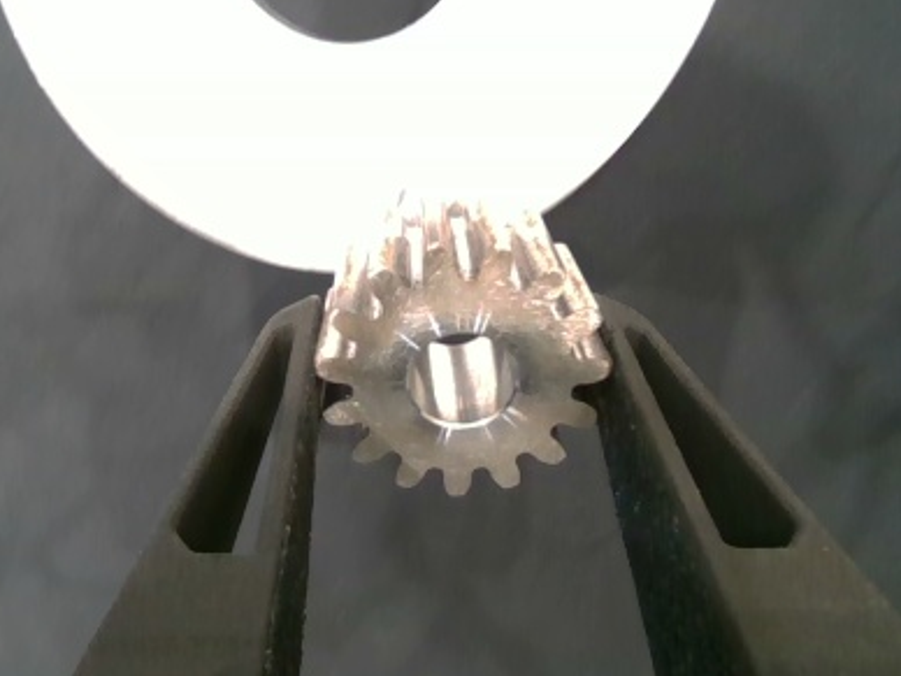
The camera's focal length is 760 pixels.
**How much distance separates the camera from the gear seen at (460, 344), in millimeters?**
roughly 110mm

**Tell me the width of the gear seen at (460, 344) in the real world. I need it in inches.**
roughly 1.6in

